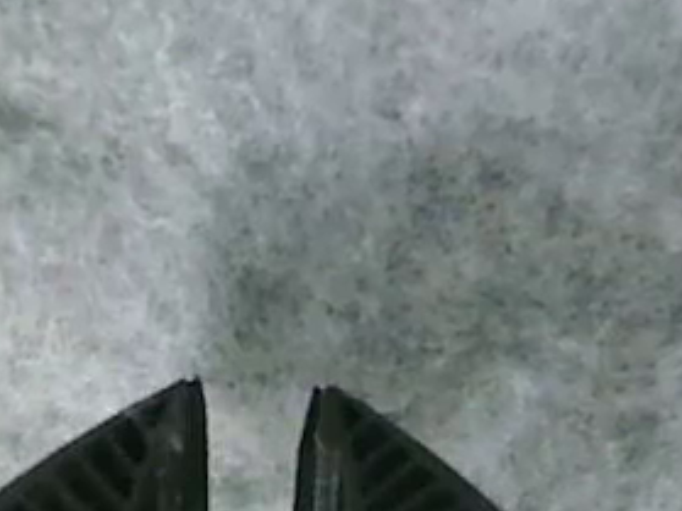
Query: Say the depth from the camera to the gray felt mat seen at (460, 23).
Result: 12.1 cm.
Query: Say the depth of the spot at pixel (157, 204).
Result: 12.5 cm.
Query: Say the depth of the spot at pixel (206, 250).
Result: 12.6 cm.
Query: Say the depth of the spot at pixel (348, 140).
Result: 12.4 cm.
